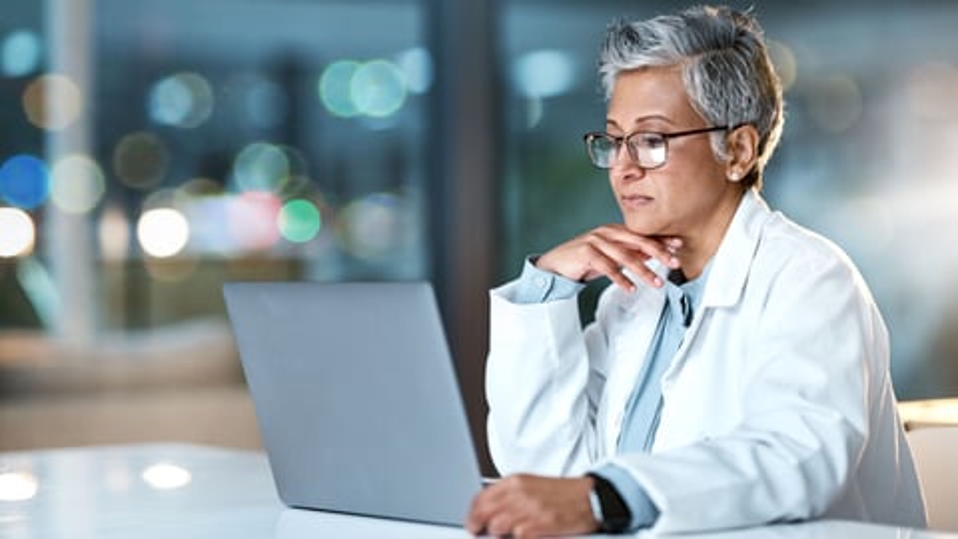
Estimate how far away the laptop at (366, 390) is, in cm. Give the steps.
Edges: (225, 285), (462, 525)
Actual size ~ 38.0 cm
Size in pixels = sqrt((462 - 225)**2 + (525 - 285)**2) = 337 px
Focal length ~ 2580 px
Depth = focal length * actual size / size in pixels = 2580 * 38.0 / 337 = 290.9 cm
